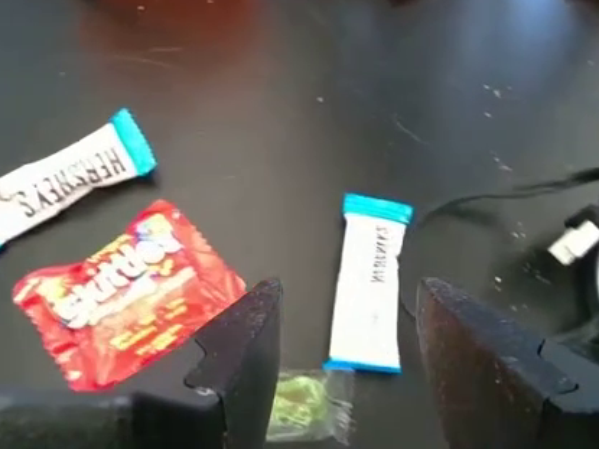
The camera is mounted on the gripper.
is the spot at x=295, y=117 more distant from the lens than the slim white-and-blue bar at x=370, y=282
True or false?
true
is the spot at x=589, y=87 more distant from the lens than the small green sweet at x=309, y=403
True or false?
true
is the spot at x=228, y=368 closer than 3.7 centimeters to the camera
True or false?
false
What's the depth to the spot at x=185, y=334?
19.7 centimeters
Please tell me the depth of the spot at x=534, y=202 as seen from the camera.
25.8 centimeters
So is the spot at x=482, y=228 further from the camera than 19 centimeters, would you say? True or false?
true
